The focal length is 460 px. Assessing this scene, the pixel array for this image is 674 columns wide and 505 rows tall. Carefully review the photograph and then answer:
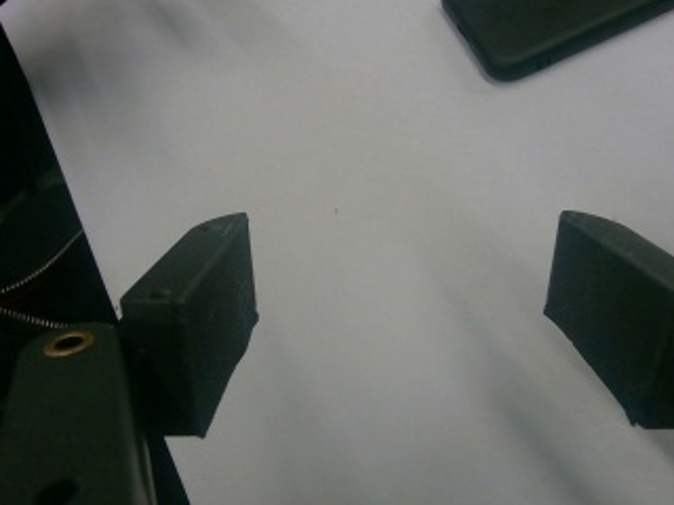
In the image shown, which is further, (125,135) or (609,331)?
(125,135)

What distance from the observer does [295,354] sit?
184 millimetres

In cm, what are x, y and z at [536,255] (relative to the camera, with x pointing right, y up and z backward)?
(7.4, -0.1, -16.4)

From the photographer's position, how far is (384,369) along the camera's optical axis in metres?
0.168

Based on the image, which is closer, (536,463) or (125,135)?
(536,463)

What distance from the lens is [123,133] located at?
0.296 m

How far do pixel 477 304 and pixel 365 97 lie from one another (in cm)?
12.5

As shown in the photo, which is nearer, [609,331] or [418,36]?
[609,331]

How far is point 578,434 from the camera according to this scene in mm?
135

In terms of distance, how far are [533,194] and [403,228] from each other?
5.4 centimetres

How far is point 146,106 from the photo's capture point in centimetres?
30.1

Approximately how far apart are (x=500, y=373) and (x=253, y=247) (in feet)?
0.401

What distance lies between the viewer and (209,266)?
8.2cm

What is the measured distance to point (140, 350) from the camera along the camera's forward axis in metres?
0.073

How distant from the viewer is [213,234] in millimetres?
93

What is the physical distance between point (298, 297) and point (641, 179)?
0.141m

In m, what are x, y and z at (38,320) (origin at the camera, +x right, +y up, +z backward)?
(-0.160, -0.037, -0.258)

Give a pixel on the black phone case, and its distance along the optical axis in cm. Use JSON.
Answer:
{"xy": [544, 32], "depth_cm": 19.7}
